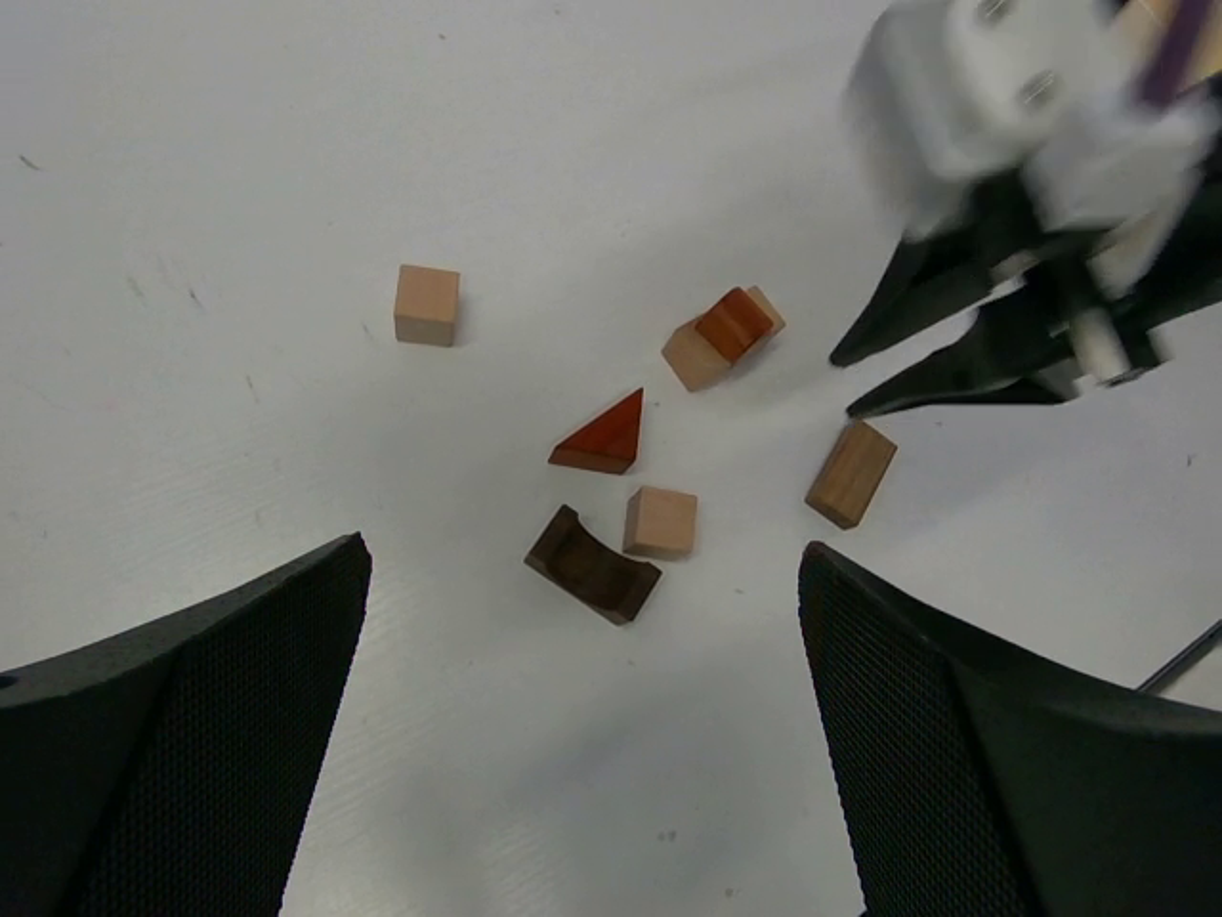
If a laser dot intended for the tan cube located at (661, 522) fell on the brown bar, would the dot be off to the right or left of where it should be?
right

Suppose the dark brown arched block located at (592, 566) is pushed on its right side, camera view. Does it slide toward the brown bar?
no

